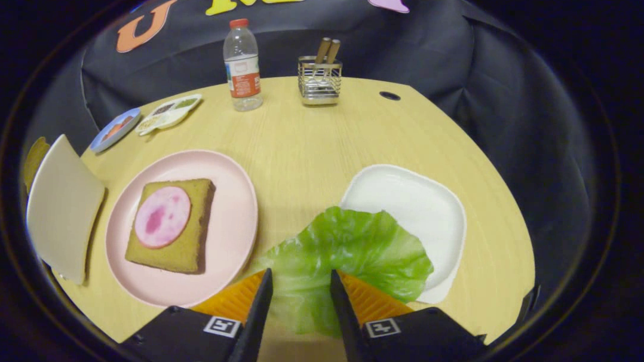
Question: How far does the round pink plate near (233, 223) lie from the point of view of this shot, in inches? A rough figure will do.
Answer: Approx. 7 in

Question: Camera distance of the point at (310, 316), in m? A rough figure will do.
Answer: Approx. 0.12 m

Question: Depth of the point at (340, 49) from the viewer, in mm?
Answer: Approx. 556 mm

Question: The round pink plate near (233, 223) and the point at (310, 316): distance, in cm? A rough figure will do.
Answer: Approx. 12 cm

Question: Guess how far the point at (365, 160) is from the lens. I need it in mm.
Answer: Approx. 265 mm

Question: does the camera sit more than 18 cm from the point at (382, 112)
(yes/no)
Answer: Yes

